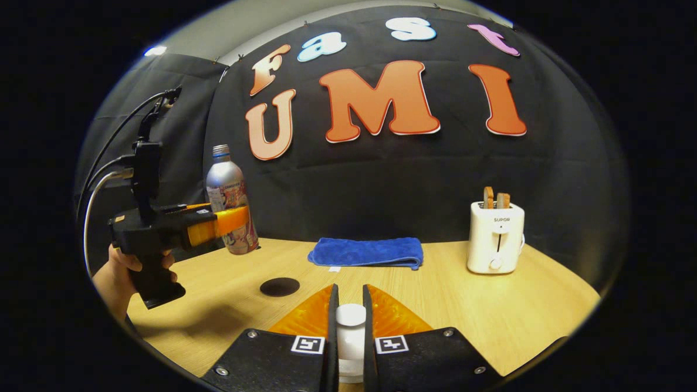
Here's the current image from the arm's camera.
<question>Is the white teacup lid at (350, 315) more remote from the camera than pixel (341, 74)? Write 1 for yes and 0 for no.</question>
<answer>0</answer>
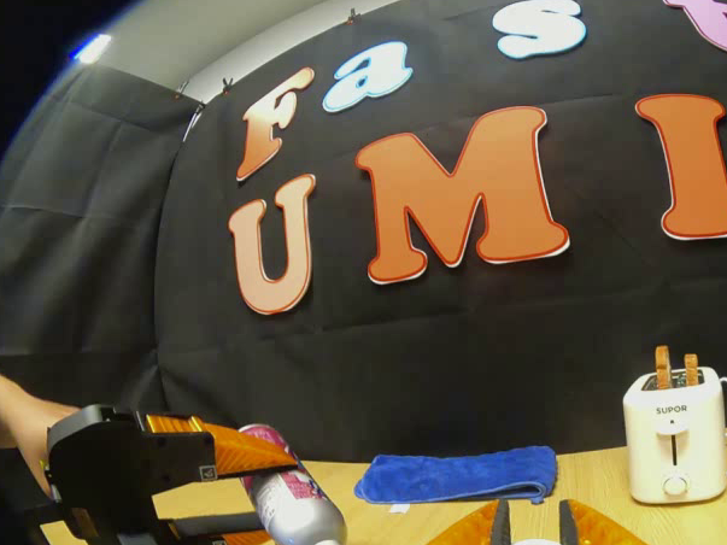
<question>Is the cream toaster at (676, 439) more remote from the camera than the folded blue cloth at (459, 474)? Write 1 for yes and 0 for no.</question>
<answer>0</answer>
